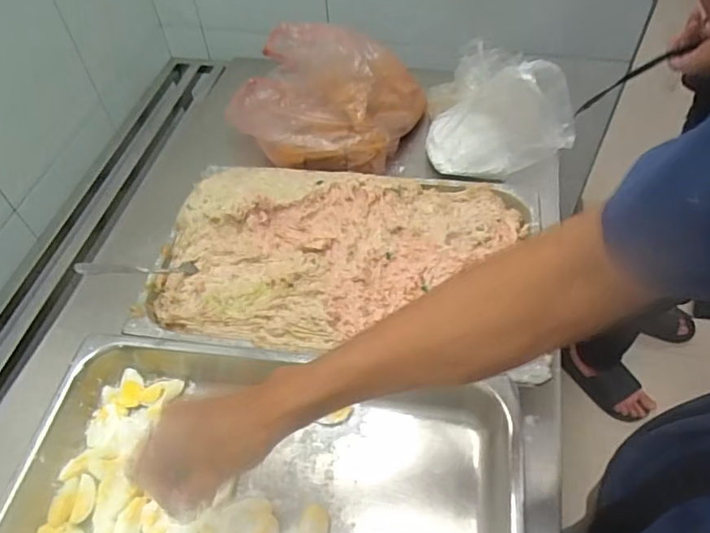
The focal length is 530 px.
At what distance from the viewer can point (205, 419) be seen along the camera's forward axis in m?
0.43

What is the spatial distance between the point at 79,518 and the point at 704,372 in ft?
5.12

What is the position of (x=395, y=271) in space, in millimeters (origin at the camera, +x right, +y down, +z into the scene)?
(57, 7, 750)

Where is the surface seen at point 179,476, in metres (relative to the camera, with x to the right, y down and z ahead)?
(-0.147, 0.176, 0.445)

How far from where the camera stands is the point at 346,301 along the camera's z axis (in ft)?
2.35

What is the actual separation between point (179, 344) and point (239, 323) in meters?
0.08

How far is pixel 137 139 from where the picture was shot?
165.9 cm

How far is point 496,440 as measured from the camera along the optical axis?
0.57 metres

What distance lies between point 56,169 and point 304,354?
112.3cm

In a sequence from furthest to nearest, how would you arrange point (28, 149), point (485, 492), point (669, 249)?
point (28, 149), point (485, 492), point (669, 249)

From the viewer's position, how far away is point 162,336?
0.68 meters

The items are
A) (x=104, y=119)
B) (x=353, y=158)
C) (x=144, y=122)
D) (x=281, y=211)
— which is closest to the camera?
(x=281, y=211)

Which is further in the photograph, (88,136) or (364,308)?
(88,136)

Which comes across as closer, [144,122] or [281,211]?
[281,211]

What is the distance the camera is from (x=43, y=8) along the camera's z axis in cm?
125.4

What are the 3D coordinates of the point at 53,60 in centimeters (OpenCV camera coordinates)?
(-75.2, -51.4, 132.0)

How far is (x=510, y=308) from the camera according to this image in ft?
1.26

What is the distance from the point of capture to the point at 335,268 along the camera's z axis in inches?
29.02

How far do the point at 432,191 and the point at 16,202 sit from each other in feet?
3.65

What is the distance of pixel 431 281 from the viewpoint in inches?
29.31

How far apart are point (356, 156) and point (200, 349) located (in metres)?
0.42

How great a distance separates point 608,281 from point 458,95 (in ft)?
2.32

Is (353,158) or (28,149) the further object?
(28,149)
